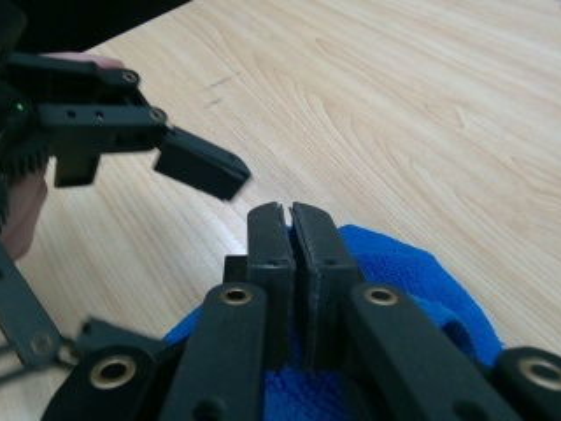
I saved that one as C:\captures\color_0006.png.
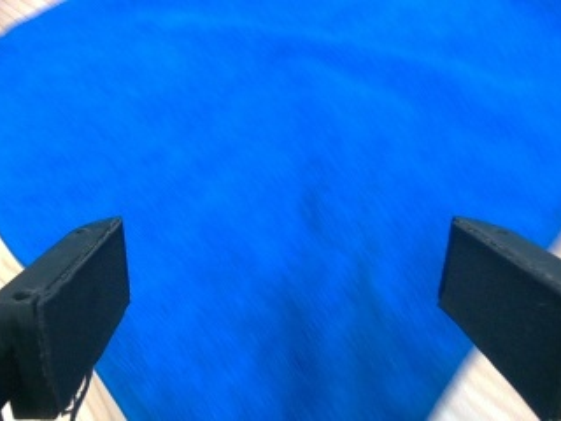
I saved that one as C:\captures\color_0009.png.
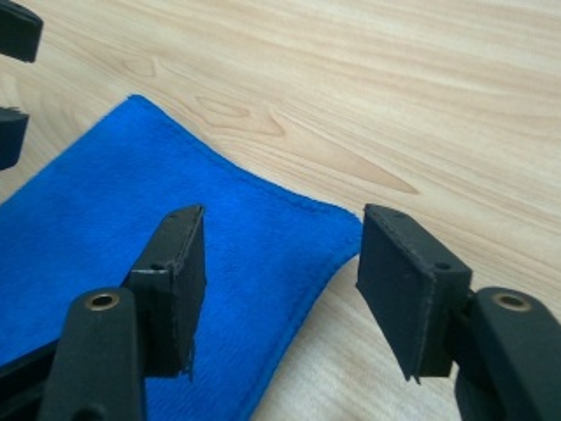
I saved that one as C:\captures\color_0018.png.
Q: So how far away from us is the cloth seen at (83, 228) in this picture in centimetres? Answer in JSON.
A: {"result_cm": 17.1}
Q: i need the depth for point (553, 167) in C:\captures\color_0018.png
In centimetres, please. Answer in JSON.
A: {"result_cm": 18.1}
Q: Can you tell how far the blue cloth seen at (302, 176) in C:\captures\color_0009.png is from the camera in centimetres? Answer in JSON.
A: {"result_cm": 16.2}
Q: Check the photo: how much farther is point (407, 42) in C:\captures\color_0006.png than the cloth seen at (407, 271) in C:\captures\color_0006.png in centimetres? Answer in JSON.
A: {"result_cm": 17.8}
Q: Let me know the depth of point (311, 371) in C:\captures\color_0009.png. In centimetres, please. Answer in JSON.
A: {"result_cm": 12.5}
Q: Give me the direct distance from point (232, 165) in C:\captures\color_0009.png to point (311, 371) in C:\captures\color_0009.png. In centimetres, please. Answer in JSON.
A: {"result_cm": 8.7}
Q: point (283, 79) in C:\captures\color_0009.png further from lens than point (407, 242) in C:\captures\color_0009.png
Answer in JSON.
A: {"result": true}
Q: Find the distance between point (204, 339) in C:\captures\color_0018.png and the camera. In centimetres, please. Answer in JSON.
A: {"result_cm": 14.1}
